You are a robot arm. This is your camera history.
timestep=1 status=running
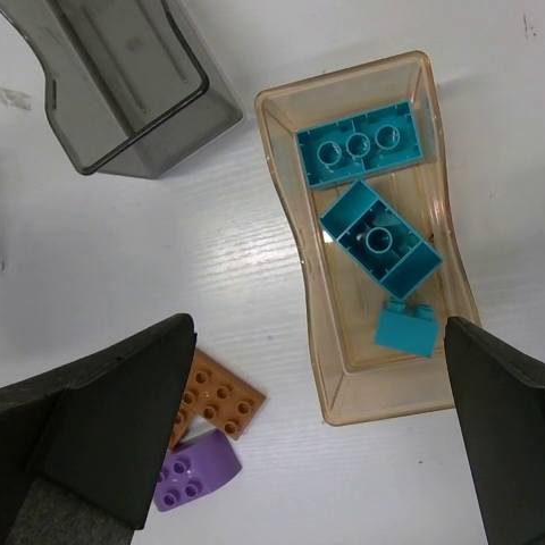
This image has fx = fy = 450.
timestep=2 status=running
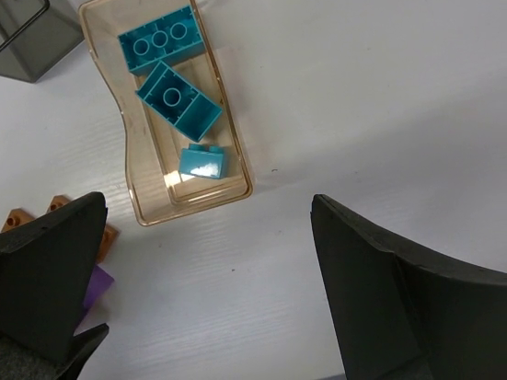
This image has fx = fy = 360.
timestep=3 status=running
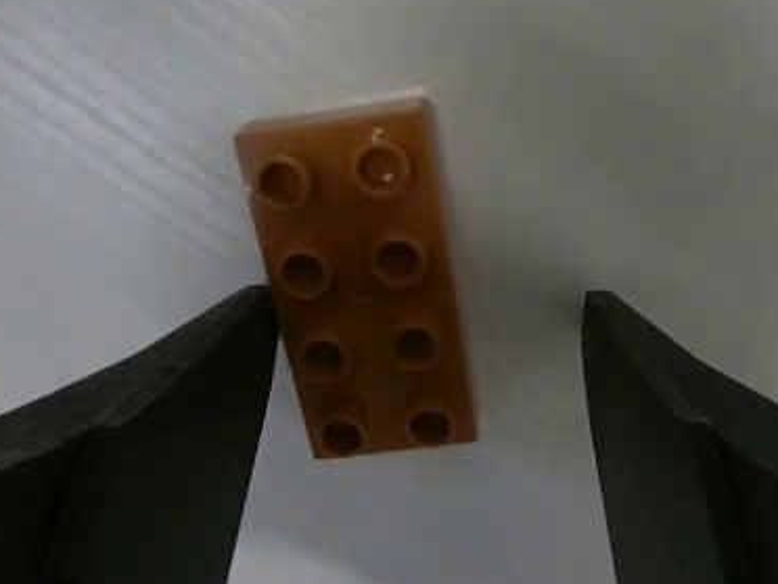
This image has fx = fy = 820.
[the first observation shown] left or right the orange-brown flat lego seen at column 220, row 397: left
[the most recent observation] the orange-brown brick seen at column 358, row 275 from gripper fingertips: 1.7 centimetres
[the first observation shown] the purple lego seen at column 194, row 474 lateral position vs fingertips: 8.0 centimetres to the left
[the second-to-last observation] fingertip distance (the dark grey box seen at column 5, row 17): 30.0 centimetres
